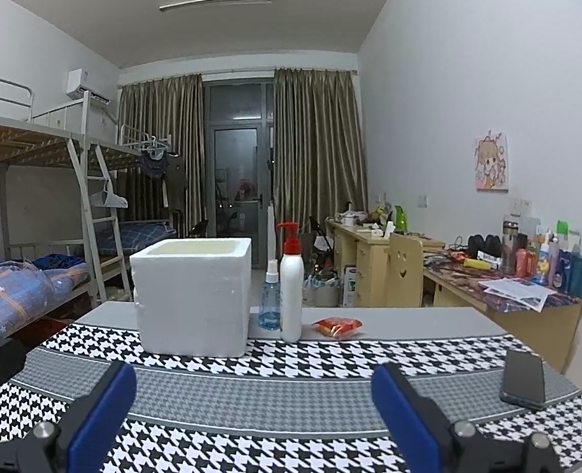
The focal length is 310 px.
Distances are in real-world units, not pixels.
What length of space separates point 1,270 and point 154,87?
3.585m

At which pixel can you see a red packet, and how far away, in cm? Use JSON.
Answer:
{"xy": [337, 326], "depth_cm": 52.4}

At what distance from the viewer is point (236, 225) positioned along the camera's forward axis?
164.39 inches

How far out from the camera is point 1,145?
4.226 ft

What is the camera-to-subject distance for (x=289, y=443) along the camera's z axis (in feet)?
0.865

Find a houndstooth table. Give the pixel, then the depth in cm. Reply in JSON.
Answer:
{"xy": [253, 460], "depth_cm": 23.7}

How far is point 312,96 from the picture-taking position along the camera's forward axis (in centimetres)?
385.0

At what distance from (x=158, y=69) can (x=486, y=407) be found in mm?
4820

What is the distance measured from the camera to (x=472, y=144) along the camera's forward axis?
5.194 feet

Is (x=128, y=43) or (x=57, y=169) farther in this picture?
(x=128, y=43)

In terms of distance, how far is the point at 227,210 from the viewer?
4149 mm

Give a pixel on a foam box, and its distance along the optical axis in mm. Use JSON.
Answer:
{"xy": [192, 303], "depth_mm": 424}

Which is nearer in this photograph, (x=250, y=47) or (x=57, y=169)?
(x=57, y=169)

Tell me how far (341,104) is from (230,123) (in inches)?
59.83

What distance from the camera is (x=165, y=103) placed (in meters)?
3.743

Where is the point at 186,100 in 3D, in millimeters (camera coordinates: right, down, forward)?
(-1342, -1885, 3750)

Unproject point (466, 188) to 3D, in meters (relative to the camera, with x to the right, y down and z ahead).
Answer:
(1.092, -0.323, 1.689)

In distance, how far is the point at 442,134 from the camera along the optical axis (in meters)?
1.943

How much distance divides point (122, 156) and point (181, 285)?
2.808 m
